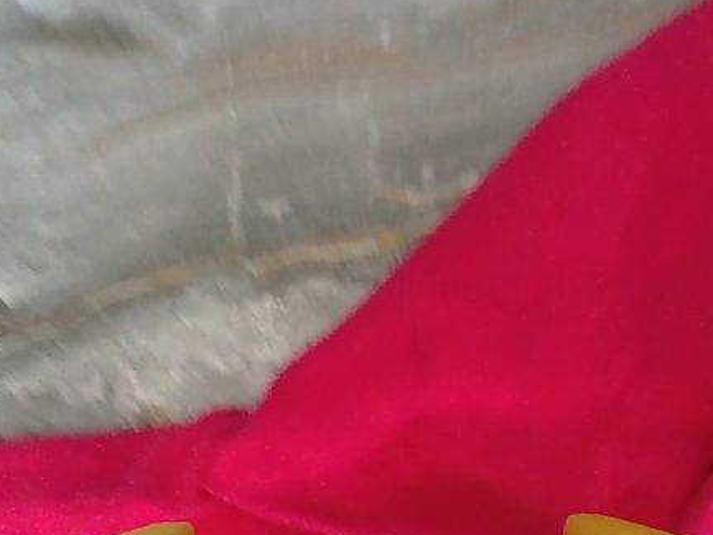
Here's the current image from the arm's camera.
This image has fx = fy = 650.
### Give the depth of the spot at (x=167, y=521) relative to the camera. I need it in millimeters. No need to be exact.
153 millimetres

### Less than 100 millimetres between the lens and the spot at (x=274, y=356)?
no

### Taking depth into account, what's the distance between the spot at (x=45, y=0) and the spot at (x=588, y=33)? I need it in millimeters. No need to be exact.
161 millimetres

